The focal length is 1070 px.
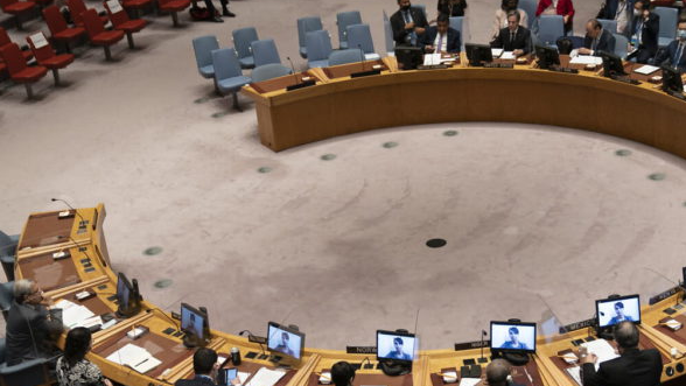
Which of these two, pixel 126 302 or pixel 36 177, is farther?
pixel 36 177

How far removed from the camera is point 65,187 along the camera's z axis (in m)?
14.0

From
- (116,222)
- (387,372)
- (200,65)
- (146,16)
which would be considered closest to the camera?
(387,372)

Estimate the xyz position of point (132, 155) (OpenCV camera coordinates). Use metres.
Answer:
(-2.82, -0.49, 14.76)

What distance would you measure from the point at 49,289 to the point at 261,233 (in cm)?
300

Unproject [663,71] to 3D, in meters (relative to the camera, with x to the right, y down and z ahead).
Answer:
(4.05, -1.54, 13.32)

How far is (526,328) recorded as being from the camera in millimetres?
8287

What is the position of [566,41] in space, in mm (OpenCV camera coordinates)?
(3165, -2145, 15043)

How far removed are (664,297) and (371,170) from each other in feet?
18.7

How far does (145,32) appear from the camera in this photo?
19954 mm

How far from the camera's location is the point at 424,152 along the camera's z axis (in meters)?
14.3

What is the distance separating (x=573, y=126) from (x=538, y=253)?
377 cm

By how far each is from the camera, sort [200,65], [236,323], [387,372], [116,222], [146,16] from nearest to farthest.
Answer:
[387,372] < [236,323] < [116,222] < [200,65] < [146,16]

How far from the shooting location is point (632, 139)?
14.0 metres

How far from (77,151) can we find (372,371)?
8003 millimetres

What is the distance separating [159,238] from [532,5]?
24.9 ft

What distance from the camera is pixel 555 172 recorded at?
1332 centimetres

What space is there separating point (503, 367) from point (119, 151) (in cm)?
873

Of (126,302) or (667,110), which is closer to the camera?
(126,302)

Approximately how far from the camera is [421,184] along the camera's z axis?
13307 mm

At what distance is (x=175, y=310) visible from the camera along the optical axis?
1073 centimetres

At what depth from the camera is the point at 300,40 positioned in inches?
664

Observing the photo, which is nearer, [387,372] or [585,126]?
[387,372]
